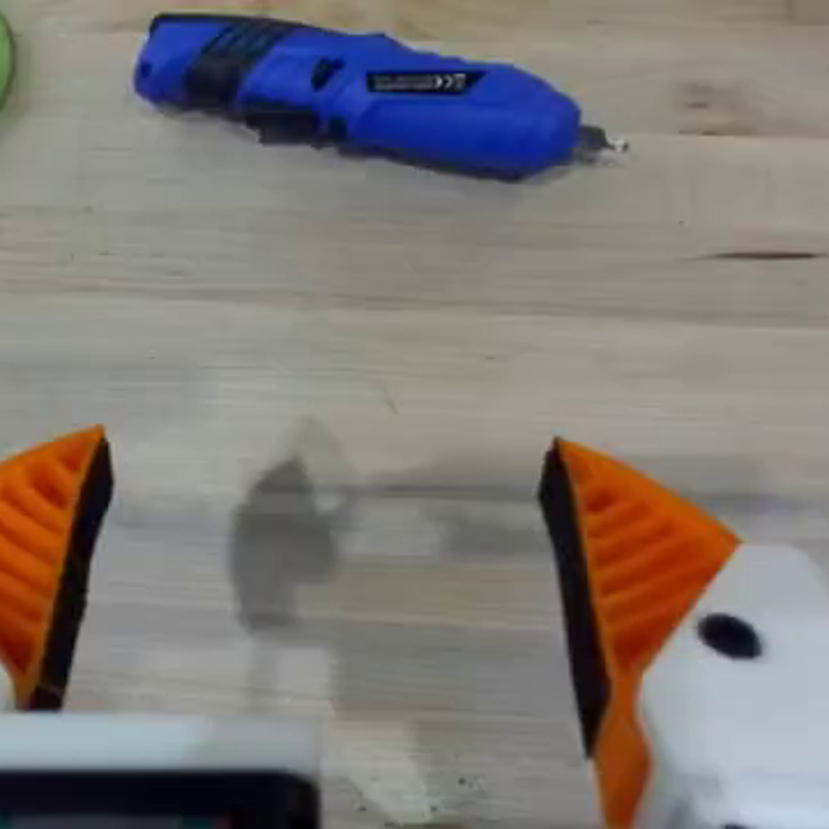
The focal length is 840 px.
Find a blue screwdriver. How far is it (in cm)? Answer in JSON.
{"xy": [348, 93], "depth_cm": 37.1}
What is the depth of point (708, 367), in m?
0.391
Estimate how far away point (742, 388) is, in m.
0.389
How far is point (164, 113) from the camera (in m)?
0.421
